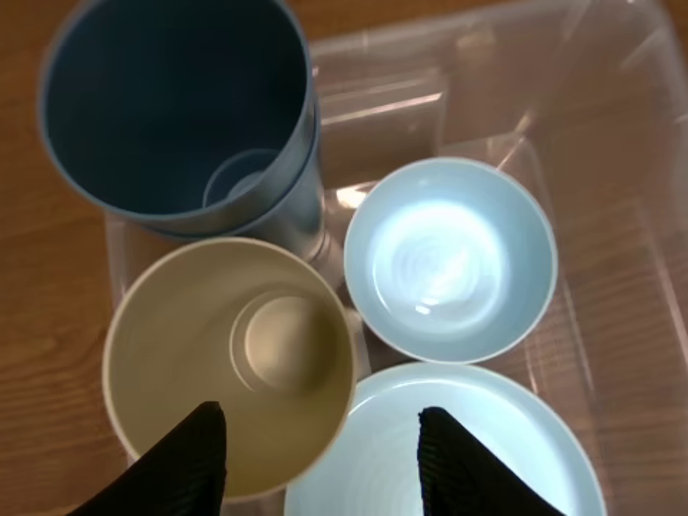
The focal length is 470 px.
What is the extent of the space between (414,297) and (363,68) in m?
0.144

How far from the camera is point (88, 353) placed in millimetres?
342

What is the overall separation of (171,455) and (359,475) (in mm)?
259

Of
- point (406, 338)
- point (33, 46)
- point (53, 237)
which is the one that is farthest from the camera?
point (33, 46)

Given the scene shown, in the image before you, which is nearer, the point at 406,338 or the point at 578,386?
the point at 406,338

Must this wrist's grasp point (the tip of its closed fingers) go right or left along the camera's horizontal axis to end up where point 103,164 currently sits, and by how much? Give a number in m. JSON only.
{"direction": "left", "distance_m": 0.085}

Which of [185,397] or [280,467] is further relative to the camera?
[185,397]

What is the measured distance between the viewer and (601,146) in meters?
0.273

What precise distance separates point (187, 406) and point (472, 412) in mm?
186

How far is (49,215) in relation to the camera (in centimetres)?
36.4

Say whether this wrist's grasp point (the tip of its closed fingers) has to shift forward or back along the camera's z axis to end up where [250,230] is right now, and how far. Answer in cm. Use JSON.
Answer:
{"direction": "forward", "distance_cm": 7.4}

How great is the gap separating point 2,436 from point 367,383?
0.914ft

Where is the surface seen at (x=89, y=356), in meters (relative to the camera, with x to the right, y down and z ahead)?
(-0.192, 0.074, 0.341)

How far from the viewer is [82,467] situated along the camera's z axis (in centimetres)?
32.7

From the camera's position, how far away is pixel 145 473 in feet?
0.208

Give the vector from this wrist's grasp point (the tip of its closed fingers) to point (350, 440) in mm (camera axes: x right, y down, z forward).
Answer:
(9, 85, 207)

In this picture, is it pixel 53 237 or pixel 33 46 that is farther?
pixel 33 46

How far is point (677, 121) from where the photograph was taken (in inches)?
8.55

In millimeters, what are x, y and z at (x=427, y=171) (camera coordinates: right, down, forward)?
(51, -53, 286)

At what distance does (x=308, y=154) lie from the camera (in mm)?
167

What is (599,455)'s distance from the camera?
0.312 meters

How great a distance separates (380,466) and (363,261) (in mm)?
134

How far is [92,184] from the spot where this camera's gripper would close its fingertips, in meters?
0.117

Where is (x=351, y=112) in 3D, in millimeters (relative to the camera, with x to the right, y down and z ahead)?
(4, -82, 263)

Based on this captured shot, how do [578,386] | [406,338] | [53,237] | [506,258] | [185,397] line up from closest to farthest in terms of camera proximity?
1. [185,397]
2. [406,338]
3. [506,258]
4. [578,386]
5. [53,237]

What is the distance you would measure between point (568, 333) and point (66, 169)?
1.035 feet

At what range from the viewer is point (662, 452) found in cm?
31.1
